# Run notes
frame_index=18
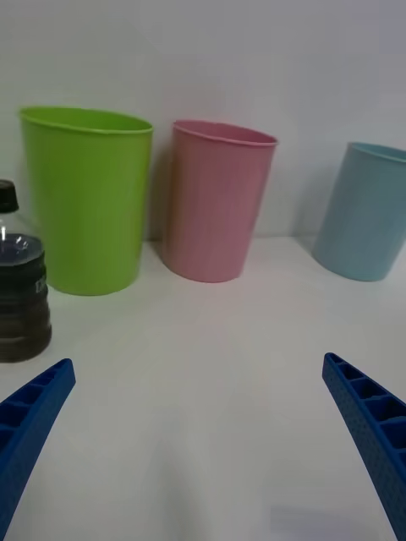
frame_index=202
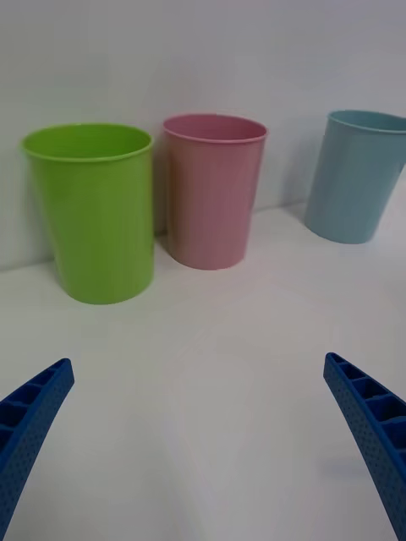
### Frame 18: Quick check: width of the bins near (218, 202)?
The bins near (218, 202) has a width of 152mm.

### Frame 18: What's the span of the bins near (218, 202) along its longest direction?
Taking its longest dimension, the bins near (218, 202) measures about 270mm.

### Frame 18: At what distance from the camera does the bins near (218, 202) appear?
The estimated depth of the bins near (218, 202) from the camera is 476mm.

